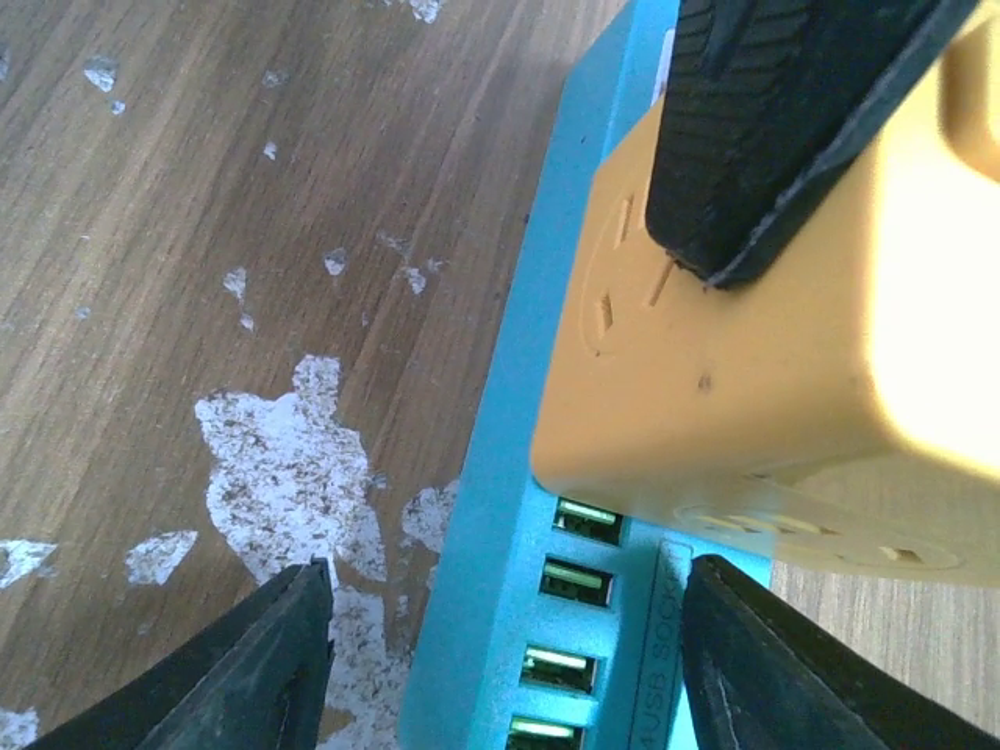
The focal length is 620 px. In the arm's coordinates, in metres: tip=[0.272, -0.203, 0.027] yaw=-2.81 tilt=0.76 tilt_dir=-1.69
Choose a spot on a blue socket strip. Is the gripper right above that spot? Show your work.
Blue socket strip: pixel (516, 516)
Spot straight below the gripper: (502, 601)
Error right in the image ≈ -0.001 m
Error up in the image ≈ 0.013 m
Image right, in the arm's axes = (cos(yaw), sin(yaw)) = (cos(-2.81), sin(-2.81)) = (-0.946, -0.326)
Image up, in the arm's axes = (-sin(yaw), cos(yaw)) = (0.326, -0.946)
Move = error right * image right + error up * image up = -0.001 * (-0.946, -0.326) + 0.013 * (0.326, -0.946) = (0.005, -0.012) m
Goal = tip + move = (0.272, -0.203) + (0.005, -0.012) = (0.277, -0.215) m
Length of the move = sqrt(0.005^2 + (-0.012)^2) = 0.013 m
Lined up (within 0.02 m)? 0.013 < 0.02, so yes
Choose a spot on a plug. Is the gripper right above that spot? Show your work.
Plug: pixel (752, 375)
Spot straight below the gripper: (502, 601)
Error right in the image ≈ 0.000 m
Error up in the image ≈ 0.024 m
Image right, in the arm's axes = (cos(yaw), sin(yaw)) = (cos(-2.81), sin(-2.81)) = (-0.946, -0.326)
Image up, in the arm's axes = (-sin(yaw), cos(yaw)) = (0.326, -0.946)
Move = error right * image right + error up * image up = 0.000 * (-0.946, -0.326) + 0.024 * (0.326, -0.946) = (0.008, -0.023) m
Goal = tip + move = (0.272, -0.203) + (0.008, -0.023) = (0.280, -0.226) m
Length of the move = sqrt(0.008^2 + (-0.023)^2) = 0.024 m
Lined up (within 0.02 m)? 0.024 >= 0.02, so no
